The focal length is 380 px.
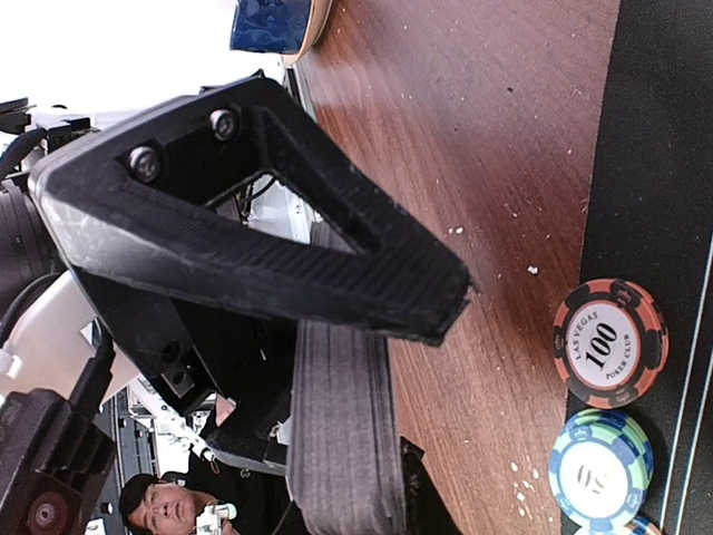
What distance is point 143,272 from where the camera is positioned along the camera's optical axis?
0.209 ft

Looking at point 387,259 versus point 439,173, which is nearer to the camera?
point 387,259

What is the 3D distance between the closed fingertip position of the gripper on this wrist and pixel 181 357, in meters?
0.066

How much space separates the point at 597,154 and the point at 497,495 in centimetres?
15.5

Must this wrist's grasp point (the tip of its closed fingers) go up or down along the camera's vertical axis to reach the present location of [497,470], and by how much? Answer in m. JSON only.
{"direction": "down", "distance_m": 0.043}

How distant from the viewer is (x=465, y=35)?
161 mm

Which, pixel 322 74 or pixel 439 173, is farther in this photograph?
pixel 322 74

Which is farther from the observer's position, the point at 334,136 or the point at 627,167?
the point at 334,136

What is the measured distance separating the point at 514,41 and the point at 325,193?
0.119m

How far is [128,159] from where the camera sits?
69 millimetres

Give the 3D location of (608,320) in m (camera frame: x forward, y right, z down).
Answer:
(0.094, 0.072, 0.016)

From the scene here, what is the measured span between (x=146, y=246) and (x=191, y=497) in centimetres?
112.0

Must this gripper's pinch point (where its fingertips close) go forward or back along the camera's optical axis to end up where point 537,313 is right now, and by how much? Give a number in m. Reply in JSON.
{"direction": "forward", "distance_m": 0.044}

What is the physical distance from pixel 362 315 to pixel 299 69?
19.38 inches

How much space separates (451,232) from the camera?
0.187 m

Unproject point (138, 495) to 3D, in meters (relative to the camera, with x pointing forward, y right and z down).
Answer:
(0.790, -0.622, 0.642)

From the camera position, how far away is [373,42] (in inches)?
10.05

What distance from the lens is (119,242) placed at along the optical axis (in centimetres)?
6.2

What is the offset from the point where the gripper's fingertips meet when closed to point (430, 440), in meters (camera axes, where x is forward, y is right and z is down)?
(0.115, 0.039, 0.050)

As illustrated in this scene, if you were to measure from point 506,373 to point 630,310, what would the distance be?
0.074 metres

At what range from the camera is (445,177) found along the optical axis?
189mm

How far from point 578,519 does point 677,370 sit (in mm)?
62

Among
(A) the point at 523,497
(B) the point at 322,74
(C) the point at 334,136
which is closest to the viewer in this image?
(A) the point at 523,497

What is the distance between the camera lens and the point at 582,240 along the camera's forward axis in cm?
11.6

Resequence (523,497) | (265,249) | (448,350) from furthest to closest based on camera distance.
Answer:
(448,350) → (523,497) → (265,249)

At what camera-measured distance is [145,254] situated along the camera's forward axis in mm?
62

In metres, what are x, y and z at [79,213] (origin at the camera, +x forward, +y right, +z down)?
(0.060, -0.056, -0.010)
